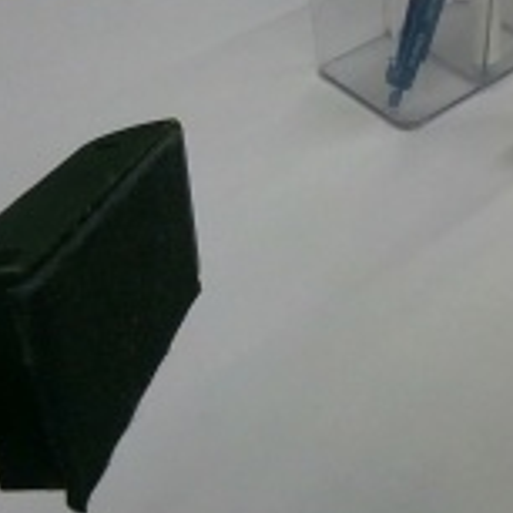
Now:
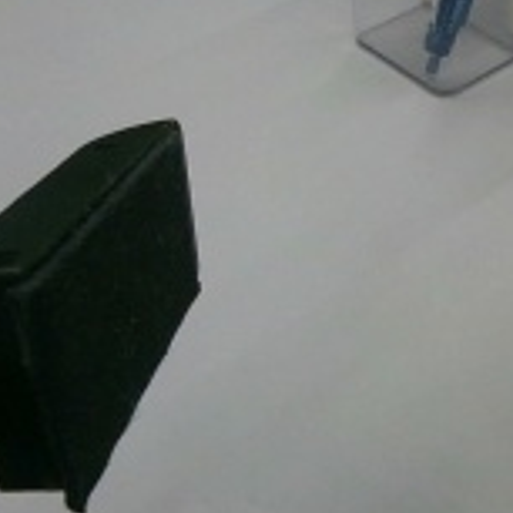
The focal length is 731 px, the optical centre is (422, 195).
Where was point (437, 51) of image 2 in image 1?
[399, 85]
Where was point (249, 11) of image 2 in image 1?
[212, 40]
